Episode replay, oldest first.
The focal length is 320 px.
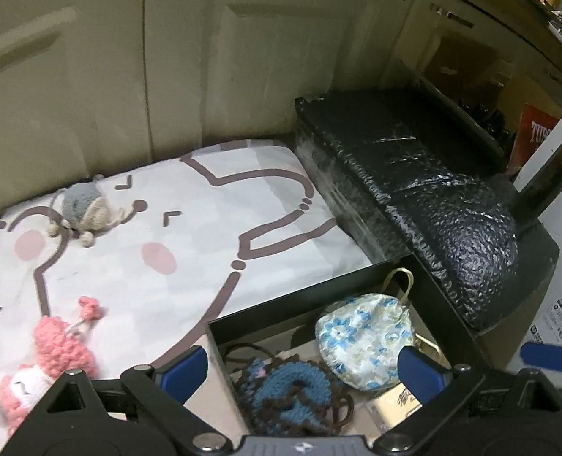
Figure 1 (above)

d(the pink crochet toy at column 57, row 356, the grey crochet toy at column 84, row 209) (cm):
14.3
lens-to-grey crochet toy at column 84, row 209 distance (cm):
27.2
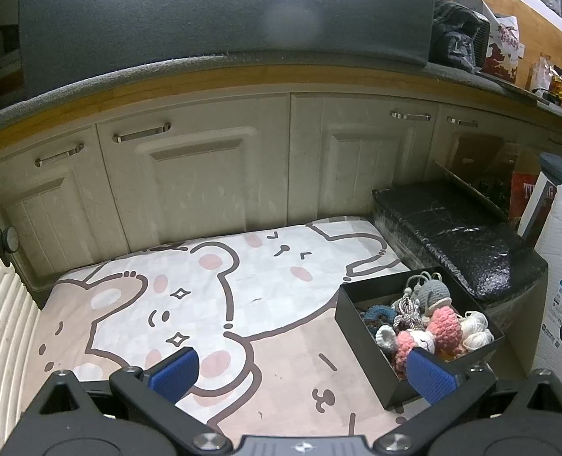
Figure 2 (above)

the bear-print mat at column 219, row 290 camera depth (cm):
49.5
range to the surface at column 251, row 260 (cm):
55.9
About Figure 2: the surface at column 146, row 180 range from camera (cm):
52.1
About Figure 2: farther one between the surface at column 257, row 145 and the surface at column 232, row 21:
surface at column 257, row 145
